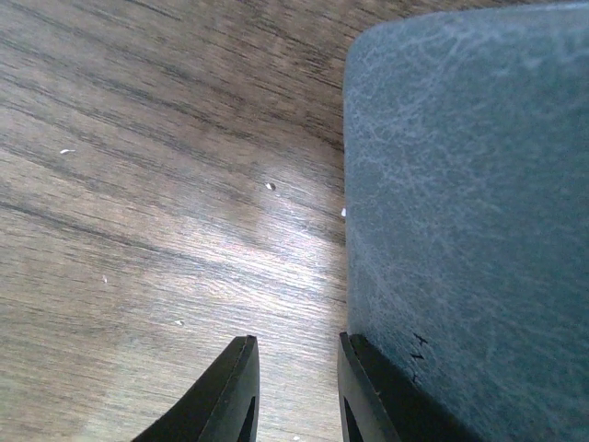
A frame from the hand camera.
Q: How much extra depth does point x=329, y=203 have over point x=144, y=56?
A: 0.9 inches
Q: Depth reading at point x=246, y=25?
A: 3.2 inches
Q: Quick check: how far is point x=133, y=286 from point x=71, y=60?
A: 2.8 inches
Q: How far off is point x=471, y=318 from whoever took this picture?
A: 2.2 inches
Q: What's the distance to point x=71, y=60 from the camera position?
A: 3.3 inches
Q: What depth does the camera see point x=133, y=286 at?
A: 4.7 inches
